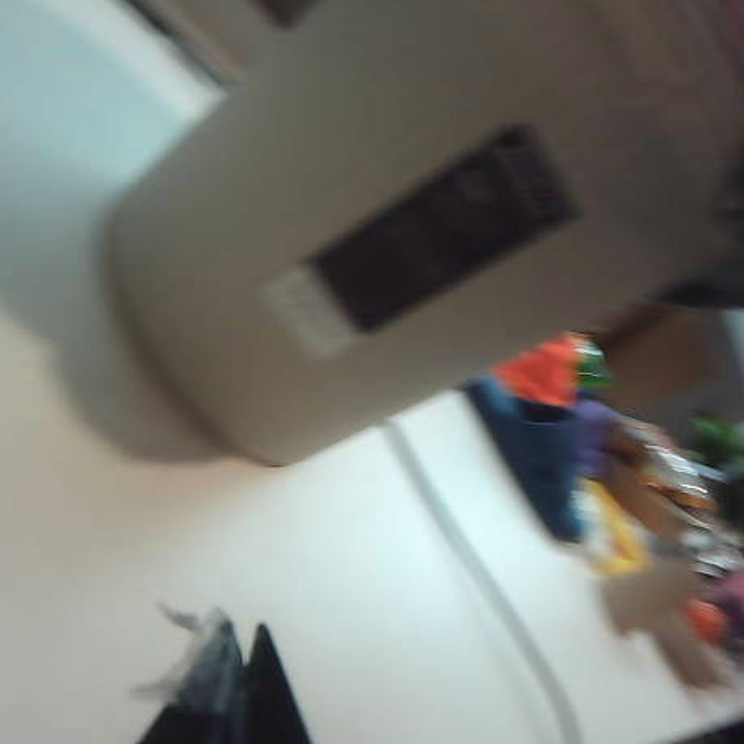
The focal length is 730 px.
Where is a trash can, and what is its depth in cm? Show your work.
Position in the image: (428, 209)
Opposite edges: (127, 306), (719, 30)
Apparent span = sqrt((719 - 127)^2 + (306 - 30)^2) = 653 px
Real span ≈ 26.8 cm
Depth = focal length * real span / apparent span = 730 * 26.8 / 653 = 30.0 cm
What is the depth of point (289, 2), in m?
0.727
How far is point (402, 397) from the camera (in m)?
0.355
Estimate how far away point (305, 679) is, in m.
0.338
